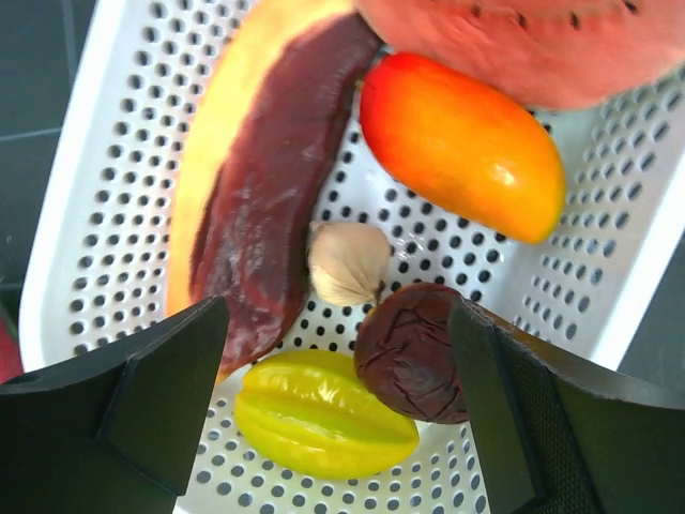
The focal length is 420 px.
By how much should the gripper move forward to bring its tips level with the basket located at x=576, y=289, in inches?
0.7 in

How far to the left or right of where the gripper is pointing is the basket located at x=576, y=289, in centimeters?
right: 9.8 cm

